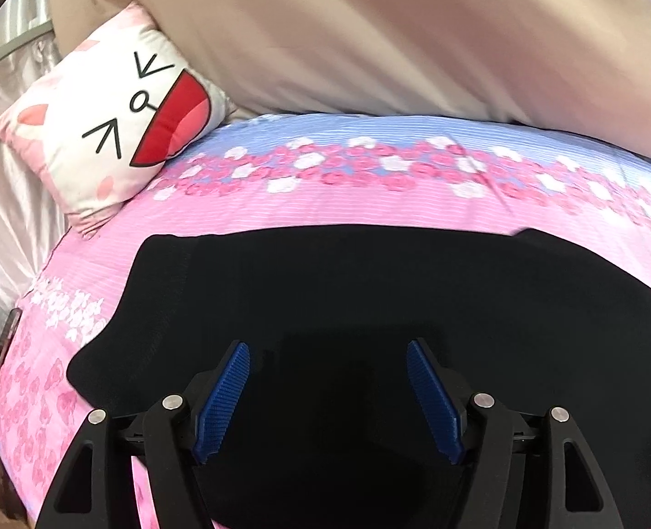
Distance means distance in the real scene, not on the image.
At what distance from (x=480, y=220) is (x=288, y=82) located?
0.346 meters

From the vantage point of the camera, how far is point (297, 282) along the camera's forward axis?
0.541ft

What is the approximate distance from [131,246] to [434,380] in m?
0.335

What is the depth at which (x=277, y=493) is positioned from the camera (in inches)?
3.72

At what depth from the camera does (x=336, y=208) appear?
0.251 m

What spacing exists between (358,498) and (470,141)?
1.253ft

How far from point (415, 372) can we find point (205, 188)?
0.329 meters

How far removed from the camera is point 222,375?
0.283ft

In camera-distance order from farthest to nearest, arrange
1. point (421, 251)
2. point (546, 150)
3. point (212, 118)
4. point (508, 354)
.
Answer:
1. point (212, 118)
2. point (546, 150)
3. point (421, 251)
4. point (508, 354)

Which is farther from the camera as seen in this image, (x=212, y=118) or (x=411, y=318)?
(x=212, y=118)

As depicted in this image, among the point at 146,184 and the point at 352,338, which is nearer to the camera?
the point at 352,338

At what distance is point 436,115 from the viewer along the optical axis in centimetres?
35.8

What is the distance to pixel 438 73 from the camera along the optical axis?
0.292m

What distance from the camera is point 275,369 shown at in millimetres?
134

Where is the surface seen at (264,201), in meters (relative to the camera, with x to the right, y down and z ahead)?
(-0.062, -0.065, 0.280)

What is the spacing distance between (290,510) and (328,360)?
7.7 centimetres

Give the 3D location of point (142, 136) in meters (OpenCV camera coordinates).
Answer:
(-0.280, -0.198, 0.337)

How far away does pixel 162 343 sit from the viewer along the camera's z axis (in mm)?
154

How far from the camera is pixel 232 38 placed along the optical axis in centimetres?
31.0

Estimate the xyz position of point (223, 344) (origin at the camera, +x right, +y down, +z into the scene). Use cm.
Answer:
(-5.7, 4.5, 14.7)

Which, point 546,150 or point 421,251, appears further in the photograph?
point 546,150

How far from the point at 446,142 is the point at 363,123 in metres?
0.125

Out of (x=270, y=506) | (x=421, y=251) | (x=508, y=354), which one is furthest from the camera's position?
(x=421, y=251)
